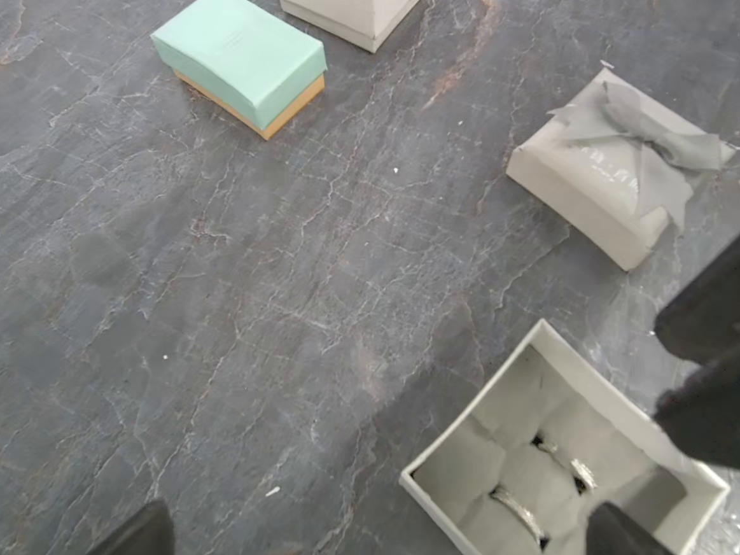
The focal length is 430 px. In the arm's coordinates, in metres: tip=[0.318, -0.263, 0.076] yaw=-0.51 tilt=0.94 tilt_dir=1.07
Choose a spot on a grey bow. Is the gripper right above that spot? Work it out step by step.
Grey bow: pixel (676, 151)
Going straight down, the gripper lands at: (384, 509)
Gap right in the picture ≈ 0.134 m
Gap up in the picture ≈ 0.137 m
Picture right, in the arm's axes = (cos(yaw), sin(yaw)) = (cos(-0.51), sin(-0.51)) = (0.873, -0.488)
Picture up, in the arm's axes = (-sin(yaw), cos(yaw)) = (0.488, 0.873)
Move = gap right × picture right + gap up × picture up = 0.134 × (0.873, -0.488) + 0.137 × (0.488, 0.873) = (0.184, 0.054) m
New position = tip + move = (0.318, -0.263) + (0.184, 0.054) = (0.502, -0.209) m
Length of the move = √(0.184² + 0.054²) = 0.192 m
Lined up (within 0.02 m)? 0.192 ≥ 0.02, so no
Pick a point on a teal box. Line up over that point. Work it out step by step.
Teal box: pixel (235, 51)
Going straight down, the gripper lands at: (384, 509)
Gap right in the picture ≈ -0.077 m
Gap up in the picture ≈ 0.197 m
Picture right, in the arm's axes = (cos(yaw), sin(yaw)) = (cos(-0.51), sin(-0.51)) = (0.873, -0.488)
Picture up, in the arm's axes = (-sin(yaw), cos(yaw)) = (0.488, 0.873)
Move = gap right × picture right + gap up × picture up = -0.077 × (0.873, -0.488) + 0.197 × (0.488, 0.873) = (0.029, 0.210) m
New position = tip + move = (0.318, -0.263) + (0.029, 0.210) = (0.347, -0.053) m
Length of the move = √(0.029² + 0.210²) = 0.212 m
Lined up before the move (within 0.02 m)? 0.212 ≥ 0.02, so no
